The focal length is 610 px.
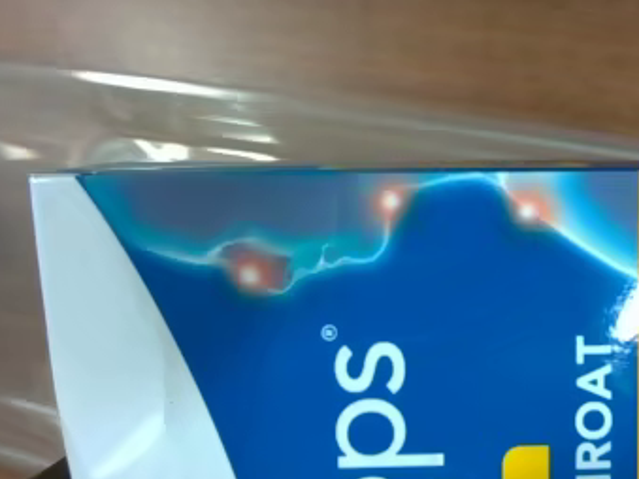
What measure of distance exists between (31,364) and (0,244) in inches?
2.60

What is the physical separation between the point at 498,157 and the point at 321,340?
218 millimetres

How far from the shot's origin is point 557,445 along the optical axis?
67 millimetres

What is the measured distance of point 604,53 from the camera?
251 millimetres

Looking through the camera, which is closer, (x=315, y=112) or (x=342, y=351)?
(x=342, y=351)

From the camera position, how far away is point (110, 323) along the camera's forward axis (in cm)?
7.3

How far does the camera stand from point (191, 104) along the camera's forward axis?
31.7 cm

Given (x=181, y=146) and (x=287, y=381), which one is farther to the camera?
(x=181, y=146)

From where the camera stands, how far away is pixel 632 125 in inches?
9.73

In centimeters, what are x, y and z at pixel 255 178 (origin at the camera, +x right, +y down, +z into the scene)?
(-0.7, -0.7, 6.9)

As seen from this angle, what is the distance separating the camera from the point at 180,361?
0.236ft

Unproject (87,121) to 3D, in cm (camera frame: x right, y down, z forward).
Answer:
(-11.8, -6.1, 33.6)

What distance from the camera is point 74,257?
0.073m

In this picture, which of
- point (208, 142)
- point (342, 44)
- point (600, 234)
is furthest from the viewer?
point (208, 142)

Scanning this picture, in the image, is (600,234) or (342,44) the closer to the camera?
(600,234)

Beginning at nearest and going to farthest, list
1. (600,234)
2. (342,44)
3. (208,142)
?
(600,234)
(342,44)
(208,142)

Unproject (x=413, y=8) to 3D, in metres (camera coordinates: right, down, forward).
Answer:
(0.044, -0.108, 0.280)

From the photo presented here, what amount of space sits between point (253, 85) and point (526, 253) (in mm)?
258

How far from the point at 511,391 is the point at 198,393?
3.5 centimetres

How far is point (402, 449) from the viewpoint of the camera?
0.069 m

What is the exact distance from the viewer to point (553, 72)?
0.848 ft

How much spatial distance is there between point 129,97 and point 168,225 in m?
0.280

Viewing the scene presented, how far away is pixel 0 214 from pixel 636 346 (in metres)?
0.354
